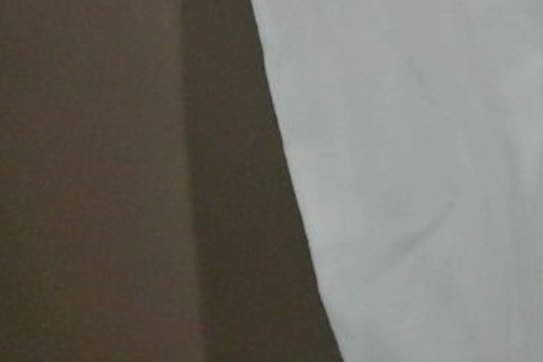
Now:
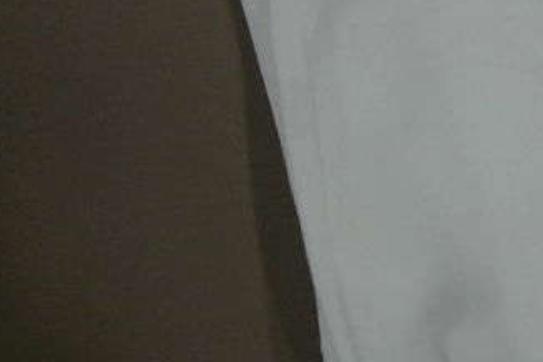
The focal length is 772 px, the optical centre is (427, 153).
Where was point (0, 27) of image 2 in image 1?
out of view
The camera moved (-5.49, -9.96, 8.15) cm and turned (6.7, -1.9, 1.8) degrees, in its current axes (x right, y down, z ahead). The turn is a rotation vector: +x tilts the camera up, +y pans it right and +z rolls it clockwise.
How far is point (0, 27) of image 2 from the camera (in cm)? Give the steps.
Same point in image 1: out of view, so can't triangulate
Depth by eye ≈ 19.5 cm
